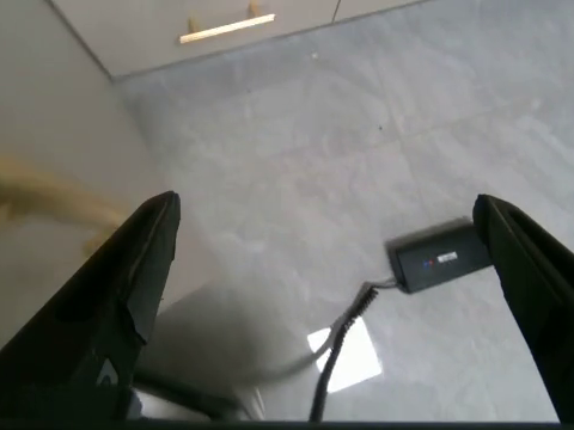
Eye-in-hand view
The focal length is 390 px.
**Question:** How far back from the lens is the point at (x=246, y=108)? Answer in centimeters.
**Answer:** 76.8 centimeters

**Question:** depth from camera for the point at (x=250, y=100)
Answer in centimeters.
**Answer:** 76.9 centimeters

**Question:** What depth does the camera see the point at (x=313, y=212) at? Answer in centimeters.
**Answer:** 77.5 centimeters

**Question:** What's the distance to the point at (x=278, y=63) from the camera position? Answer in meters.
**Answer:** 0.775 meters

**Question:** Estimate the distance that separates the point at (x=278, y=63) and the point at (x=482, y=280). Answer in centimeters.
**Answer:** 59.1 centimeters

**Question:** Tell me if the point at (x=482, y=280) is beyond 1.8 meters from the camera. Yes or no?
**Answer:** no

